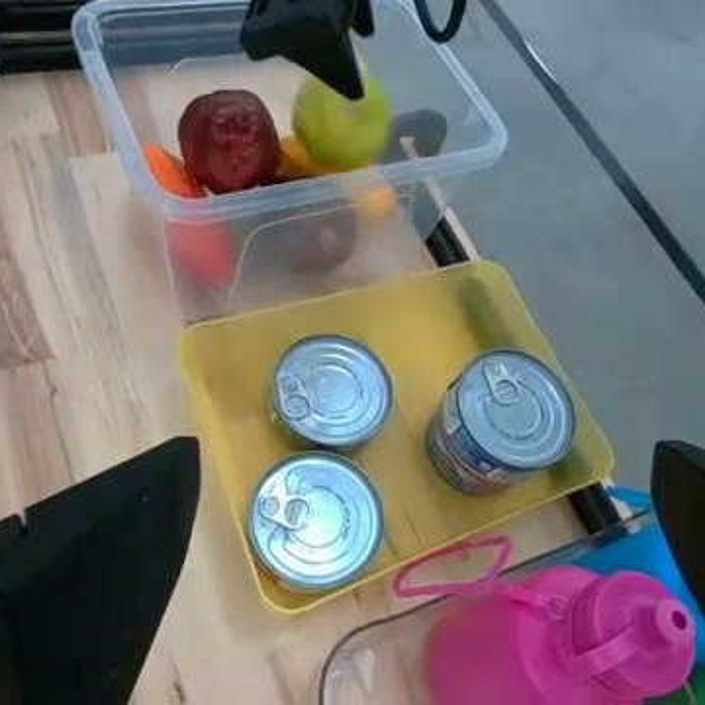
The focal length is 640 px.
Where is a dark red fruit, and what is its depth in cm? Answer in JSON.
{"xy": [228, 138], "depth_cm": 45.1}
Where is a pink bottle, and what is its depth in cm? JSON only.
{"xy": [564, 625], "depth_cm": 28.0}
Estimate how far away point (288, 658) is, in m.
0.388
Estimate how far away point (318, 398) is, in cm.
44.2
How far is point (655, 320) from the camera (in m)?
1.848
